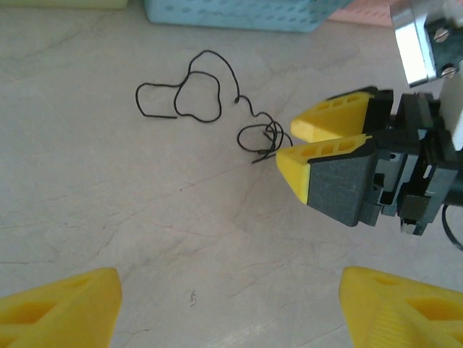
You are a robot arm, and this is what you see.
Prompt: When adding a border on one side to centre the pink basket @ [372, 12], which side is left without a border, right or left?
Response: Left.

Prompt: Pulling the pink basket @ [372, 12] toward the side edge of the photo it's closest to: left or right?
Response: Right.

